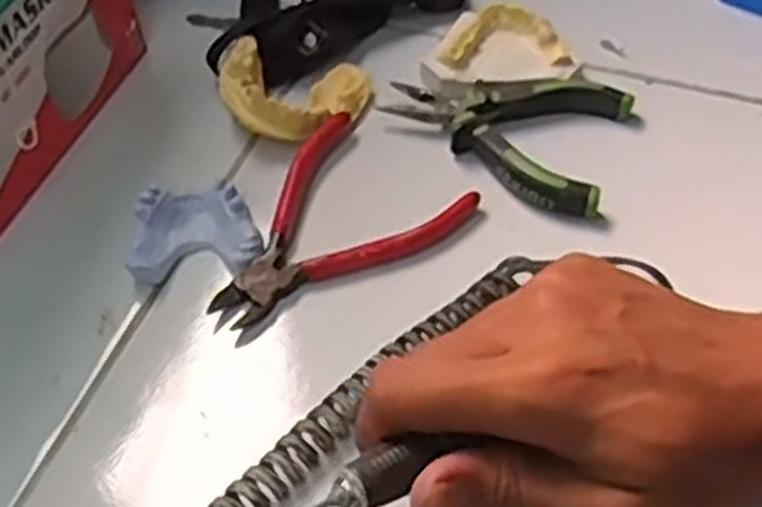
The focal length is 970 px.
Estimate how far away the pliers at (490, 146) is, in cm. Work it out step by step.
Edge pixels: (377, 108), (632, 97)
Physical span across the line of sight ≈ 12.2 cm
Span in pixels = √((632 − 377)² + (108 − 97)²) = 255 px
Distance from the camera = focal length × physical span ÷ span in pixels = 970 × 12.2 ÷ 255 = 46.4 cm
